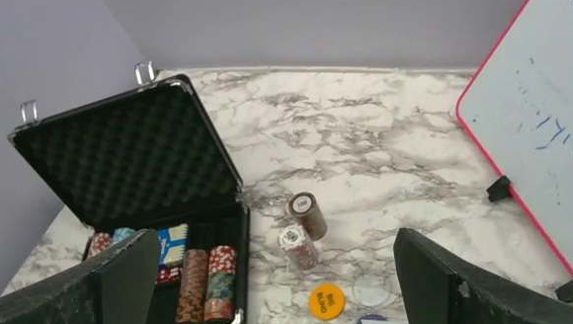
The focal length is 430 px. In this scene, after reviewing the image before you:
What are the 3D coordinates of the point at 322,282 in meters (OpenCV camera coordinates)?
(0.050, 0.165, 0.580)

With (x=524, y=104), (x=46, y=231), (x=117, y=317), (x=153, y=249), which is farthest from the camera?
(x=46, y=231)

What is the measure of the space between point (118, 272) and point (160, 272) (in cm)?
57.8

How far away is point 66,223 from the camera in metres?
0.840

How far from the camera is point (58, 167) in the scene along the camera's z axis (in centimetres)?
67.5

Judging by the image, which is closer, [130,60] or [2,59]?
[2,59]

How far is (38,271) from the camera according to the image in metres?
0.789

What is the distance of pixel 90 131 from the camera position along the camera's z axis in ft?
2.063

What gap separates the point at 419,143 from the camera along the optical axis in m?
0.666

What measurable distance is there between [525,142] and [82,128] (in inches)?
23.69

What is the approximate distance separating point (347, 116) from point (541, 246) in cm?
36.9

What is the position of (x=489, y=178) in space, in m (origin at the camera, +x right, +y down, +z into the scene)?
(0.282, 0.023, 0.588)

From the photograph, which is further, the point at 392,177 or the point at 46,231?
the point at 46,231

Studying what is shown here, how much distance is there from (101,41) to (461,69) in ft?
2.490

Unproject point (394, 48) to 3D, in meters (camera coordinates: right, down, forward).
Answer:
(0.192, -0.200, 0.767)

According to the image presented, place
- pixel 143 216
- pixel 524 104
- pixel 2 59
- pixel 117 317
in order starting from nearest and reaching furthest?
pixel 117 317, pixel 524 104, pixel 143 216, pixel 2 59

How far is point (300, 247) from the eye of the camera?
555 millimetres

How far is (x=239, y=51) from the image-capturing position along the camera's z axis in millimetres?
934

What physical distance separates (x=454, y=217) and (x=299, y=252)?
0.702ft

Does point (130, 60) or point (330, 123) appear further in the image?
point (130, 60)

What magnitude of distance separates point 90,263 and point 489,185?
57.9 centimetres

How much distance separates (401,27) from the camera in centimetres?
72.3

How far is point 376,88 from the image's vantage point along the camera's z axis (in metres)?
0.773
